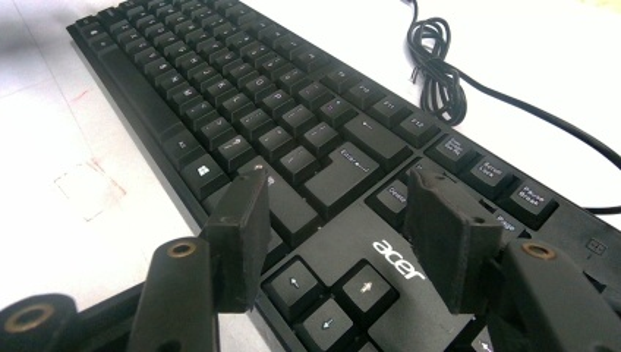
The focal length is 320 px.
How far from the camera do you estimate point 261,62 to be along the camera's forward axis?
0.206m

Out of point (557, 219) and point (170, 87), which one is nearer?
point (557, 219)

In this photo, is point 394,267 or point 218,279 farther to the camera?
point 394,267

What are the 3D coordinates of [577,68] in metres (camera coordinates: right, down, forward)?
(0.188, -0.076, 0.221)

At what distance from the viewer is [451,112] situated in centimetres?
17.8

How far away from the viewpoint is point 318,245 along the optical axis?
0.428 ft

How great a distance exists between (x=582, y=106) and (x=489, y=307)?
19.7 centimetres

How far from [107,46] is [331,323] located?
9.91 inches

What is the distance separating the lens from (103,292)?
140 mm

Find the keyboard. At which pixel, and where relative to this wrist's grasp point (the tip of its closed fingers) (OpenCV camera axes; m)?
(220,88), offset (-0.062, -0.061, 0.079)

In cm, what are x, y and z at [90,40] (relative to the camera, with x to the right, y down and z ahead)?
(-17.0, -10.5, 24.4)

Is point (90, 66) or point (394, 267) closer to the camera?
point (394, 267)

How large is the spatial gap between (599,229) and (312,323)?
0.394 feet

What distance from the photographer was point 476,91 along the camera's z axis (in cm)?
20.9

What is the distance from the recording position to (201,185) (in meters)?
0.149

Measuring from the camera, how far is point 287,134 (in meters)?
0.163

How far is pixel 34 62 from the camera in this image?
26.1cm

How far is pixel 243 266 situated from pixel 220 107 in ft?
0.431
